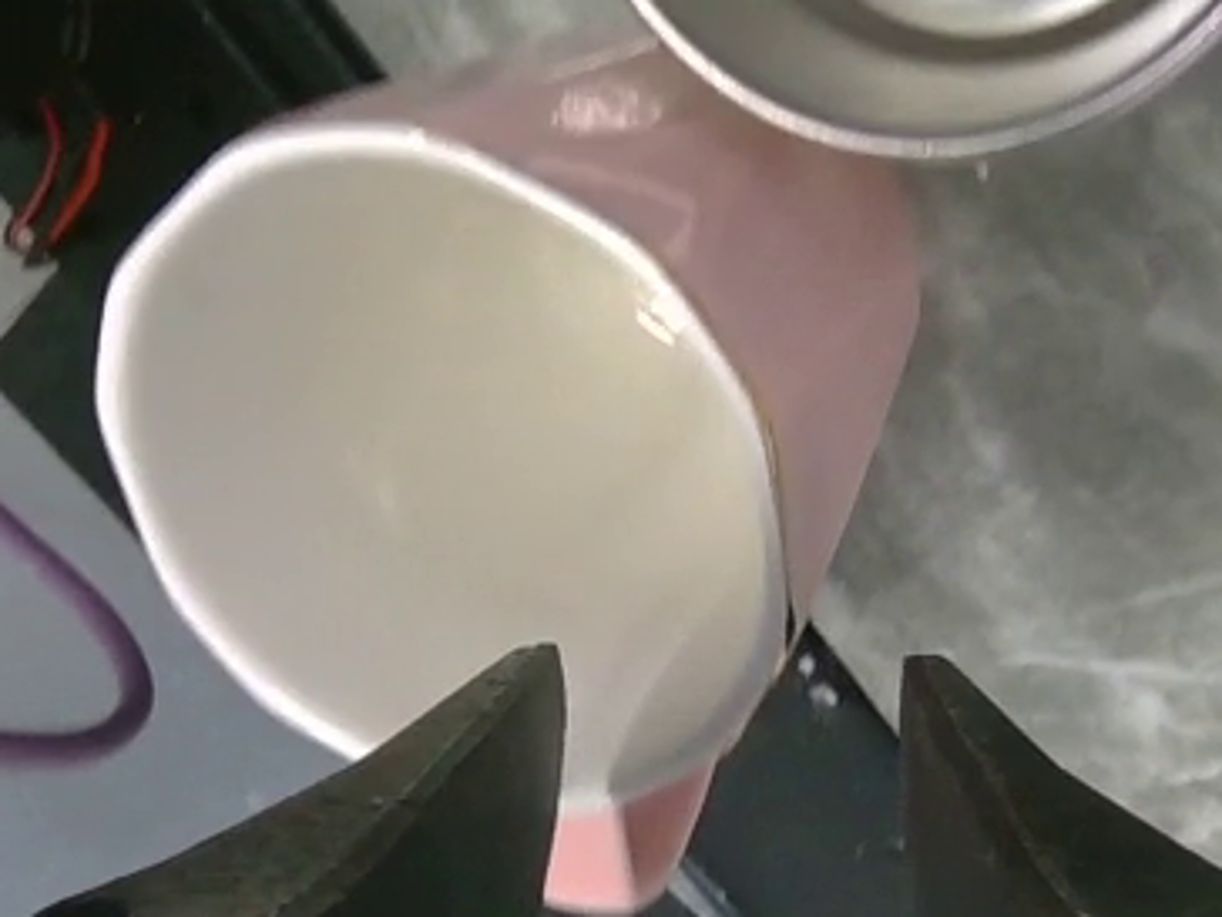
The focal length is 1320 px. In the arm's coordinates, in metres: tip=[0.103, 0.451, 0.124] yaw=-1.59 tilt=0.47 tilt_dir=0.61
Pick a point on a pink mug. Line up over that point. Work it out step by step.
Pink mug: at (511, 357)
Spot straight below the gripper: (723, 685)
Error right in the picture ≈ -0.041 m
Error up in the picture ≈ 0.022 m
Picture right, in the arm's axes = (cos(yaw), sin(yaw)) = (cos(-1.59), sin(-1.59)) = (-0.019, -1.000)
Picture up, in the arm's axes = (-sin(yaw), cos(yaw)) = (1.000, -0.019)
Move = error right × picture right + error up × picture up = -0.041 × (-0.019, -1.000) + 0.022 × (1.000, -0.019) = (0.023, 0.041) m
New position = tip + move = (0.103, 0.451) + (0.023, 0.041) = (0.126, 0.492) m
Length of the move = √(0.023² + 0.041²) = 0.047 m
Lined up before the move (within 0.02 m)? 0.047 ≥ 0.02, so no
